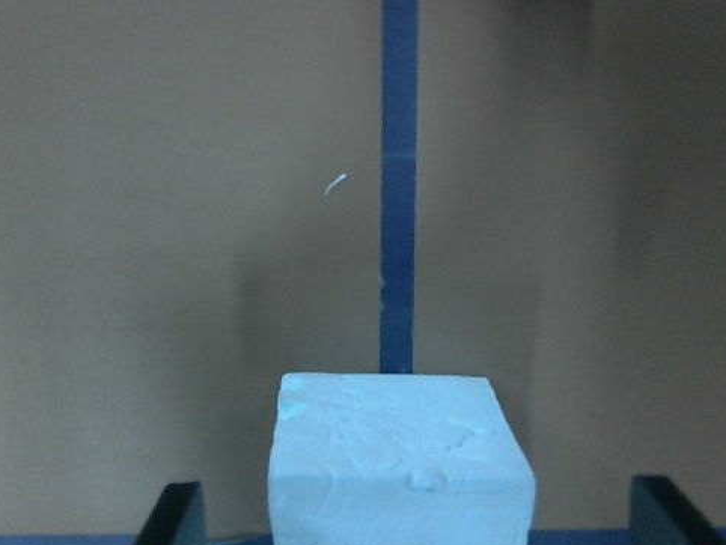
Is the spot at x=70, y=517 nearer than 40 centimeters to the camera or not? yes
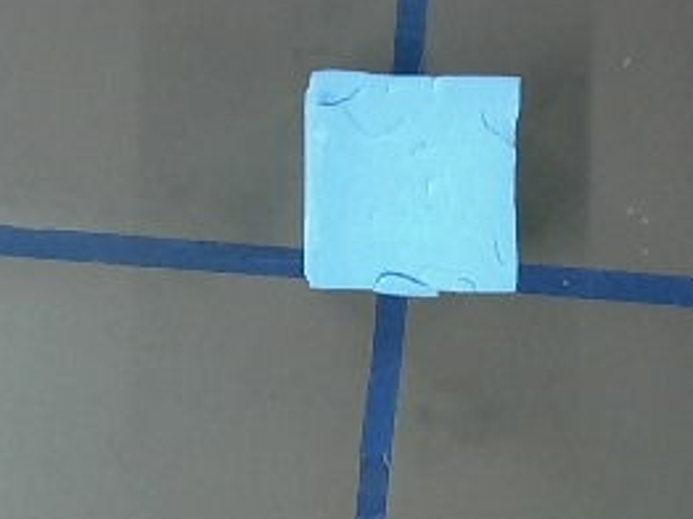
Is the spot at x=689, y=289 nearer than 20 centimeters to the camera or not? no
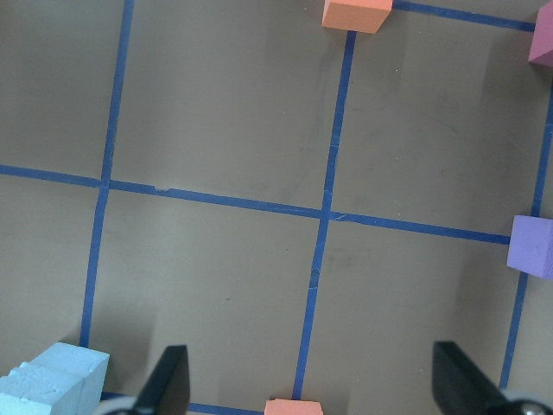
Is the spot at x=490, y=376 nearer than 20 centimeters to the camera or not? no
